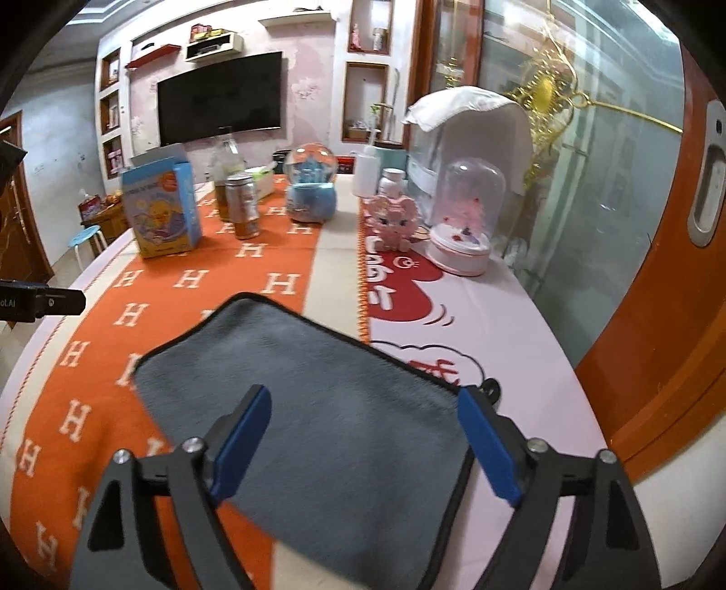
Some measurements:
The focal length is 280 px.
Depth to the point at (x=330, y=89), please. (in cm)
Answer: 150.8cm
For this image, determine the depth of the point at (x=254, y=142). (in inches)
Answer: 68.8in
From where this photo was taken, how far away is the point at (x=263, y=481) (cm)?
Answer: 16.8cm
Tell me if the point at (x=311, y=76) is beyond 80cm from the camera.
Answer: yes
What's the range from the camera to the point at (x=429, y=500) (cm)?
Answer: 16.0cm
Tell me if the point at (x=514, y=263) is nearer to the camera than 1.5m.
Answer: yes
